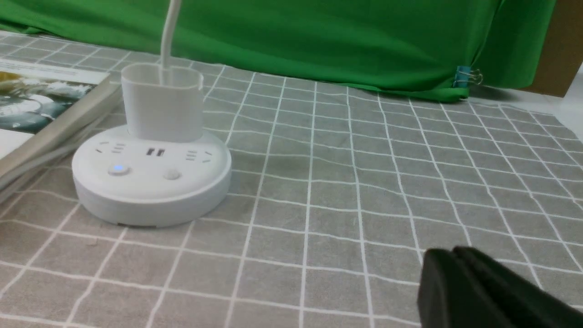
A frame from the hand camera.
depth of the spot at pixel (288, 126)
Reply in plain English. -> The spot at pixel (288, 126) sits 51.4 centimetres from the camera.
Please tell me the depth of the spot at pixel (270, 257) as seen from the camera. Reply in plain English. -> The spot at pixel (270, 257) lies at roughly 33.0 centimetres from the camera.
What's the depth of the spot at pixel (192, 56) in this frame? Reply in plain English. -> The distance between the lens and the spot at pixel (192, 56) is 65.2 centimetres.
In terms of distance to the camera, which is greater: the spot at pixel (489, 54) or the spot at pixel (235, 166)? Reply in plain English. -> Of the pair the spot at pixel (489, 54) and the spot at pixel (235, 166), the one farther out is the spot at pixel (489, 54).
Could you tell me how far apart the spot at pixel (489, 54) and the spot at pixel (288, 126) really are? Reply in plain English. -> Measured in 3D, the distance from the spot at pixel (489, 54) to the spot at pixel (288, 126) is 36.1 centimetres.
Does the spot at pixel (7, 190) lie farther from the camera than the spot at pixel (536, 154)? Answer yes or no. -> No
